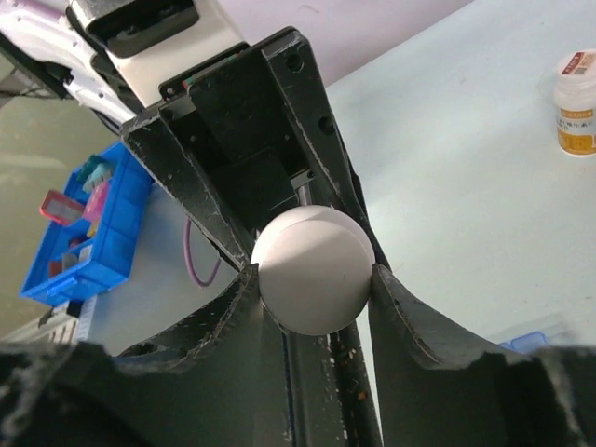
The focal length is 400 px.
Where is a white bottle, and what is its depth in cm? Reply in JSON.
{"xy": [587, 79], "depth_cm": 34.9}
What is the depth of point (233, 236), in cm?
19.7
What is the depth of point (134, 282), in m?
0.723
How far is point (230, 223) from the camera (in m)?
0.198
